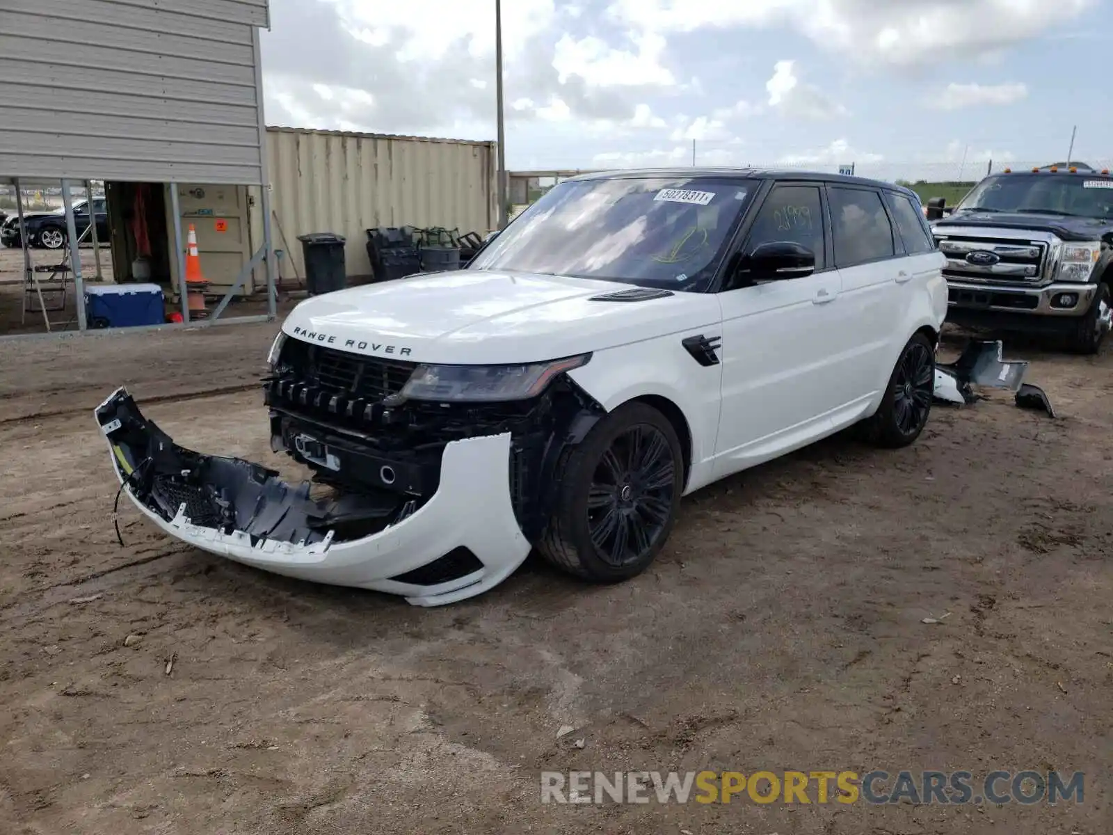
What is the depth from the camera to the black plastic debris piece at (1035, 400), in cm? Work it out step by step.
Edges: (1014, 398), (1054, 412)
True span across the line of sight ≈ 36.2 cm
Apparent span = √((1054 − 1014)² + (412 − 398)²) = 42 px
Focal length ≈ 920 px
Depth = focal length × true span ÷ apparent span = 920 × 36.2 ÷ 42 = 793.0 cm
